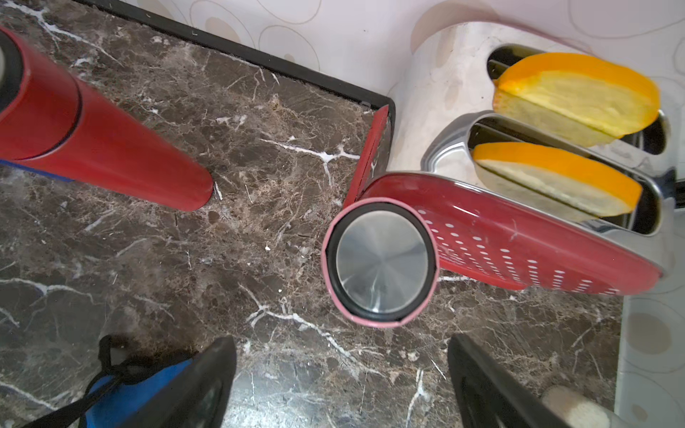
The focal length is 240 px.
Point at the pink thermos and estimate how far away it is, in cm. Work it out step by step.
Pixel: (380, 259)
Edges: (322, 263), (436, 263)
Apparent size = 436 - 322 = 114 px
Physical size ~ 6.1 cm
Distance from the camera = focal length * physical size / apparent size = 240 * 6.1 / 114 = 12.8 cm
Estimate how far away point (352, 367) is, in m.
0.324
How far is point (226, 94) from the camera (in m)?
0.362
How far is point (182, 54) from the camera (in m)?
0.366
